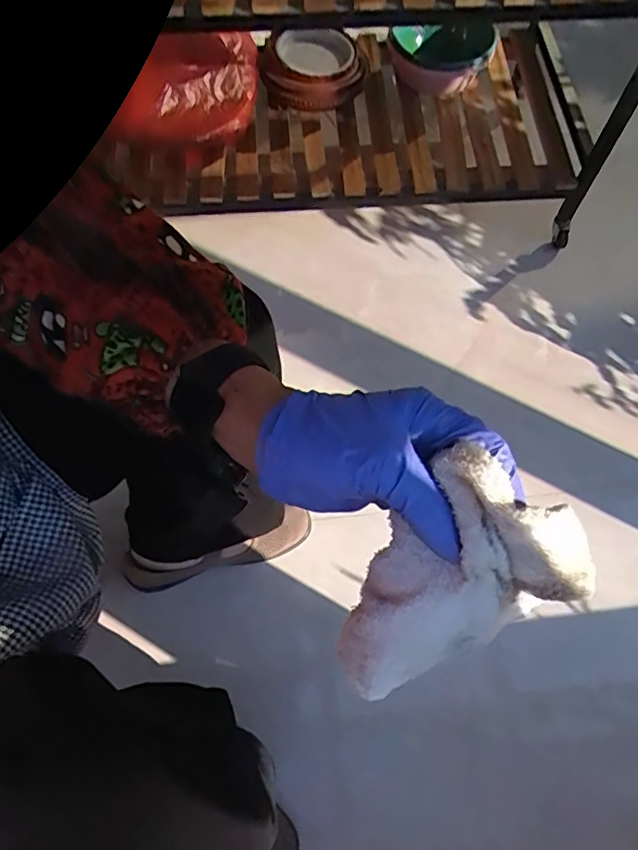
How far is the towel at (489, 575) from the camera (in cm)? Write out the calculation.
Edge pixels: (338, 651), (586, 533)
True size ≈ 13.7 cm
Apparent size = √((586 − 338)² + (651 − 533)²) = 275 px
Focal length ≈ 560 px
Distance = focal length × true size / apparent size = 560 × 13.7 / 275 = 27.9 cm
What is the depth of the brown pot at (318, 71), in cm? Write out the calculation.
Edge pixels: (258, 71), (365, 71)
True size ≈ 18.3 cm
Apparent size = 365 − 258 = 107 px
Distance = focal length × true size / apparent size = 560 × 18.3 / 107 = 95.8 cm
